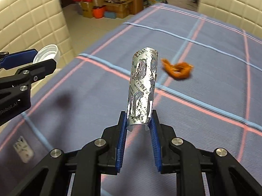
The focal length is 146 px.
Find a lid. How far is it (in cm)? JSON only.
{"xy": [48, 53], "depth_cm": 16.7}
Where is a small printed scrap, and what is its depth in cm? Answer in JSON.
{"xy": [23, 148], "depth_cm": 14.9}
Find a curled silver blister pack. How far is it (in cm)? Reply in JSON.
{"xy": [142, 83], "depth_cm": 11.5}
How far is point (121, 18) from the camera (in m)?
2.152
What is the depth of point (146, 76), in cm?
11.8
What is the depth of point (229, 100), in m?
0.205
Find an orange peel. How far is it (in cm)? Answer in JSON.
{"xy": [178, 69], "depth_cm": 24.2}
